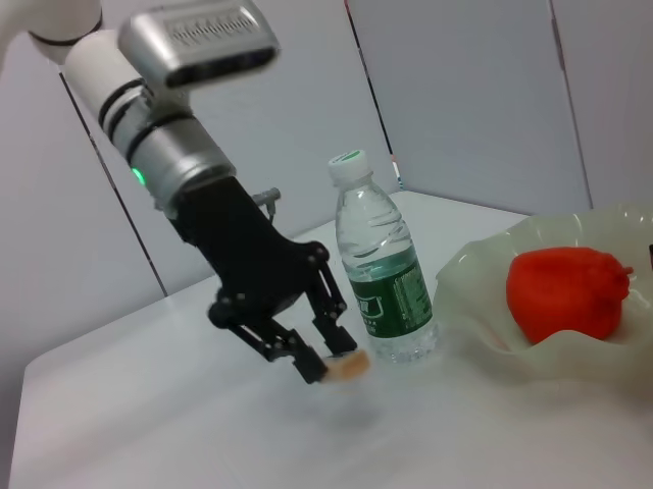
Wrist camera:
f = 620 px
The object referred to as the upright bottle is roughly 17.8 cm long.
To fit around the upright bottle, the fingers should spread 5.8 cm.
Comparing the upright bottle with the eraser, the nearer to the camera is the eraser.
